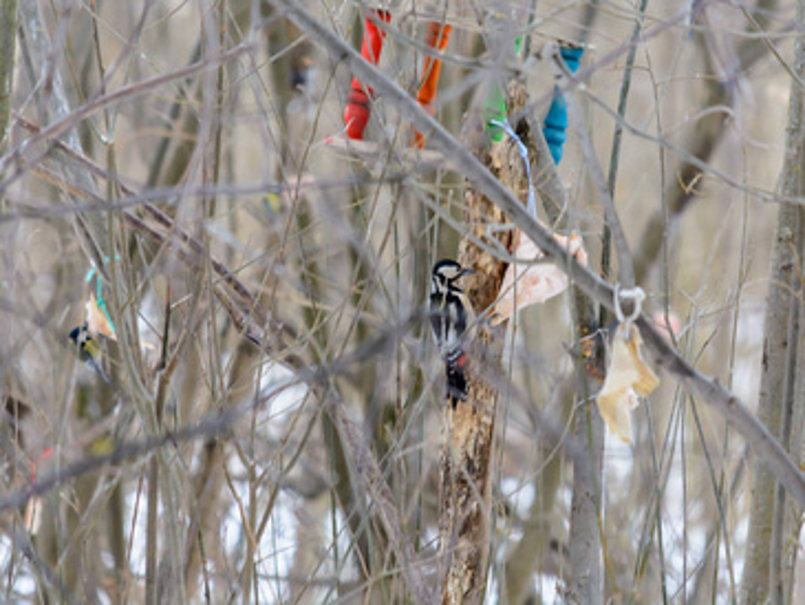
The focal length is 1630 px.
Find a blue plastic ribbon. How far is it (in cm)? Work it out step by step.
Pixel: (561, 107)
Edges: (556, 164), (572, 47)
Apparent span = √((572 − 556)² + (164 − 47)²) = 118 px
Real span ≈ 20.2 cm
Depth = focal length × real span / apparent span = 1630 × 20.2 / 118 = 279.0 cm
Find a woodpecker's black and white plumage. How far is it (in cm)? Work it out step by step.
Pixel: (451, 321)
Edges: (444, 261), (457, 400)
Apparent span = √((457 − 444)² + (400 − 261)²) = 140 px
Real span ≈ 22.3 cm
Depth = focal length × real span / apparent span = 1630 × 22.3 / 140 = 259.6 cm
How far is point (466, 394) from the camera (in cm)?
274.0
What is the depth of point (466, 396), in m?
2.730
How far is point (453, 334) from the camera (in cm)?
259.9
